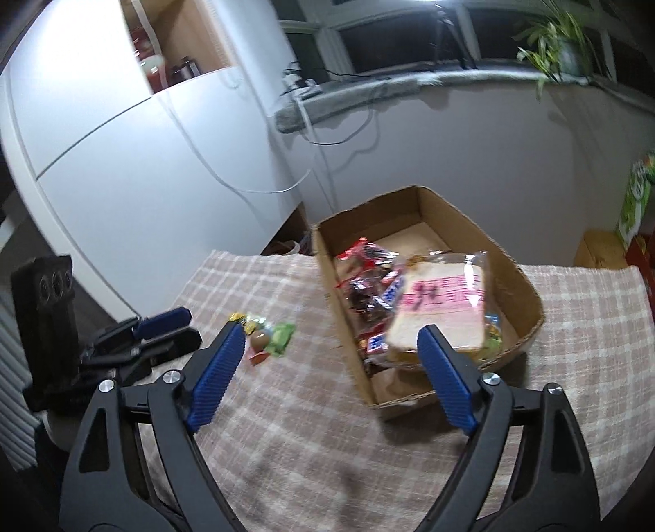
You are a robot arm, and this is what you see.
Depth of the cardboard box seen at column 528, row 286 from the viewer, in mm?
Looking through the camera, the cardboard box seen at column 528, row 286 is about 166 millimetres away.
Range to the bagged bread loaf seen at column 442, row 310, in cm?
The depth of the bagged bread loaf seen at column 442, row 310 is 18.5 centimetres.
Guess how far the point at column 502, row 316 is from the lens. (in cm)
In this image, the depth of the point at column 502, row 316 is roughly 20.8 centimetres.
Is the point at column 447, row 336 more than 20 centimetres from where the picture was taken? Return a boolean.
false
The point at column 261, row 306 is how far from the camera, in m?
Measured from the camera, the point at column 261, row 306 is 0.352 metres away.
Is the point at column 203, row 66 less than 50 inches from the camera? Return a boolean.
true
